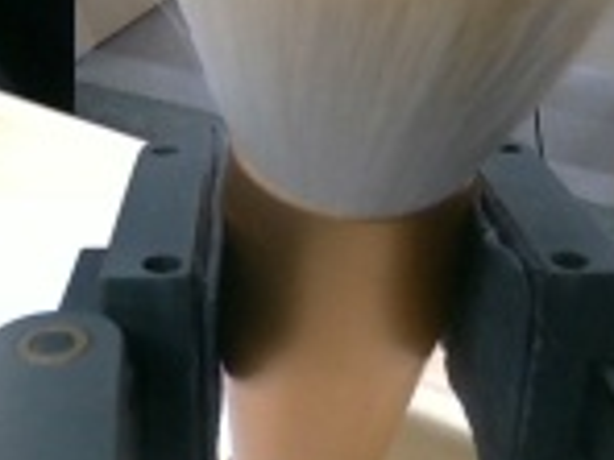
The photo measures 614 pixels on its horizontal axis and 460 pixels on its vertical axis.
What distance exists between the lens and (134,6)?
201.5 cm

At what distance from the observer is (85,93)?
1839mm

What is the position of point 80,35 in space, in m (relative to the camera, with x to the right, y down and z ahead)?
(-0.490, -0.422, 1.894)

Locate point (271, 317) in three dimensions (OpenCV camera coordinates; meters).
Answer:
(-0.004, 0.009, 0.093)

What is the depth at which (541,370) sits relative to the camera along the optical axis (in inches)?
3.09

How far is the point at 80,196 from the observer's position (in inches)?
17.77

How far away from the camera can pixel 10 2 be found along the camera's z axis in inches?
53.56

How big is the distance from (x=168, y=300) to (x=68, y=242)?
0.33 metres

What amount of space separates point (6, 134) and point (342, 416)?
43.7 cm

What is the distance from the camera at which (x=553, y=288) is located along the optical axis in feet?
0.25

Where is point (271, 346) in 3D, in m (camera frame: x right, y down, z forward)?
(-0.004, 0.012, 0.095)

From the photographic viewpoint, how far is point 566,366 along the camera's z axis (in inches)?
3.09

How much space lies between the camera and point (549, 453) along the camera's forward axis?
0.08 metres

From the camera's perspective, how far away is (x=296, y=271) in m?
0.09
